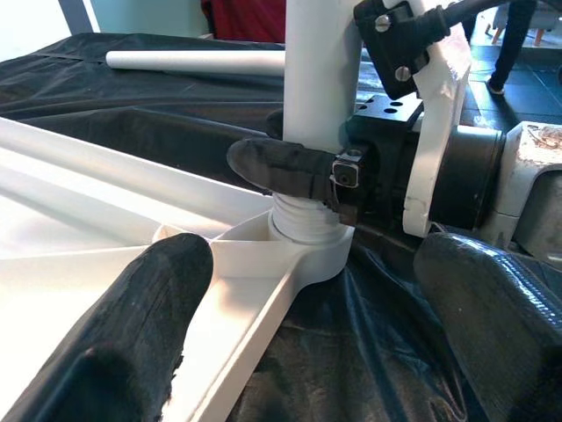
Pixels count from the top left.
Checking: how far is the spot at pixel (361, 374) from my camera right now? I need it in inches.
The depth is 6.2 in.

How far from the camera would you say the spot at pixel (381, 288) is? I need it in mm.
Close to 191 mm.

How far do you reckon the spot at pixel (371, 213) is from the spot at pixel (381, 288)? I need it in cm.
Best guess: 5.8 cm.

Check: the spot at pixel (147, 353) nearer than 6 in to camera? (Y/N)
Y

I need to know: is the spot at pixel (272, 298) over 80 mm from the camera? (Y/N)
Y

